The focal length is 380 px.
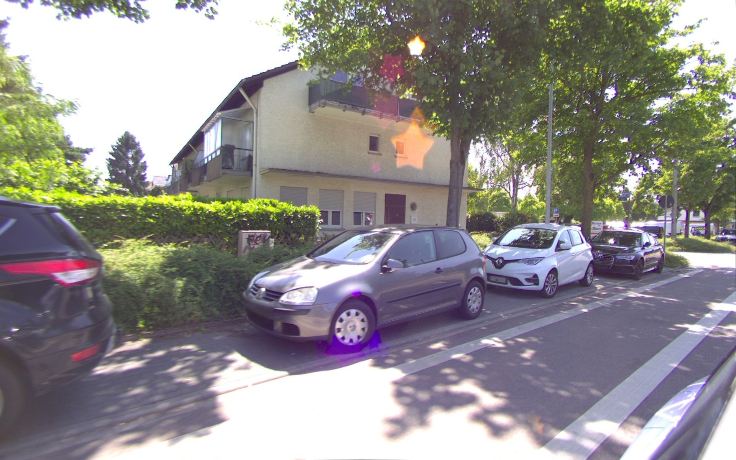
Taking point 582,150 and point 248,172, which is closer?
point 248,172

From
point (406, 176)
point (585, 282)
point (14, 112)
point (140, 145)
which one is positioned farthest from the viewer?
point (140, 145)

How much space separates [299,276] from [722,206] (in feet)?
161

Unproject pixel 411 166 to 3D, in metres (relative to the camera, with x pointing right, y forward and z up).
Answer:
(2.48, 19.52, 2.92)

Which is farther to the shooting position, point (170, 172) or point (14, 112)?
point (170, 172)

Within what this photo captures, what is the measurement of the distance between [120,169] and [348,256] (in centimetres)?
8584

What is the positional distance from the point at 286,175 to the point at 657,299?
41.0ft

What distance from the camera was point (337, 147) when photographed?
17262mm

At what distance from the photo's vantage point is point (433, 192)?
20364 mm

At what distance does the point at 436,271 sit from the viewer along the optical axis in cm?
550

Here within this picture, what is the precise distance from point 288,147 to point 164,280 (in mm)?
11175

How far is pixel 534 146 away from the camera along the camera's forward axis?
2004cm

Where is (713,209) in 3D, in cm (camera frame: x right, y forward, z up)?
(3482, 3779, 152)

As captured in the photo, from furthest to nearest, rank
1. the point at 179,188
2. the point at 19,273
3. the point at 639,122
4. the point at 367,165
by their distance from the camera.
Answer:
the point at 179,188 → the point at 367,165 → the point at 639,122 → the point at 19,273

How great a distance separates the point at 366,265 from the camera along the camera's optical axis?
4.75m

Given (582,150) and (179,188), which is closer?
(582,150)

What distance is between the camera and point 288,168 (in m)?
16.1

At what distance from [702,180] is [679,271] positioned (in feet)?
73.4

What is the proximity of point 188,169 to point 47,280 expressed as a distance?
2276 centimetres

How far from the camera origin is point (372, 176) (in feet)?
60.0

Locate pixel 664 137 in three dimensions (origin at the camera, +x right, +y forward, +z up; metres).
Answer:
(13.04, 16.44, 3.64)

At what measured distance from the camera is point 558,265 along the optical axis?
27.2ft

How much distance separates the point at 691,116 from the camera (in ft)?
51.4
